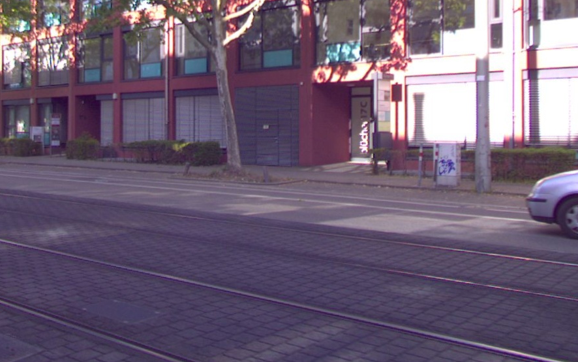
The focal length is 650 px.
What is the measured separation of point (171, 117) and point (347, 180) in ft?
38.2

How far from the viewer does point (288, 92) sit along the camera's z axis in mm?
24523

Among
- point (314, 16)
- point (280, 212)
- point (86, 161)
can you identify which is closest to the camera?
point (280, 212)

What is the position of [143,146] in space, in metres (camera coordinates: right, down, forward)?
(-6.19, -1.44, 27.17)

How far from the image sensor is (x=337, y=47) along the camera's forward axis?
922 inches

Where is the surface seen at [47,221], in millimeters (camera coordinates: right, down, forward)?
(-3724, 605, 9888)

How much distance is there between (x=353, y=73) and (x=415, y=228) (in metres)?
13.4

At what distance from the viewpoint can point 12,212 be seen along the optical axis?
35.8 ft

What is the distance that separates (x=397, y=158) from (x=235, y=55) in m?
8.18

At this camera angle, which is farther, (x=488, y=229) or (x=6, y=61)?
(x=6, y=61)

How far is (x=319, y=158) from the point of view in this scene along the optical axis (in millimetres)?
24540

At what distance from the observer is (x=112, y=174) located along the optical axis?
24.0m

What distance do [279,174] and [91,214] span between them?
11556 mm

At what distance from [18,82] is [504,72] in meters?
27.6

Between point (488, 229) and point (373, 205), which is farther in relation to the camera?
point (373, 205)

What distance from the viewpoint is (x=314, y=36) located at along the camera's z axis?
78.4 ft

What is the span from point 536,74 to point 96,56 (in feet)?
75.1

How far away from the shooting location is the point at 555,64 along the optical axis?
18.9 m

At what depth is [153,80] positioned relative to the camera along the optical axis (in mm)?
29390

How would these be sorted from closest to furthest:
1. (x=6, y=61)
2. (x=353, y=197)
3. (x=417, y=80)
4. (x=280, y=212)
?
1. (x=280, y=212)
2. (x=353, y=197)
3. (x=417, y=80)
4. (x=6, y=61)

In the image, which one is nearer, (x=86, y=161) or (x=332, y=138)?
(x=332, y=138)

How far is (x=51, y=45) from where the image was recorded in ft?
112

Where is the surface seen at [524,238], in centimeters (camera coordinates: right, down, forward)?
(325, 75, 944)
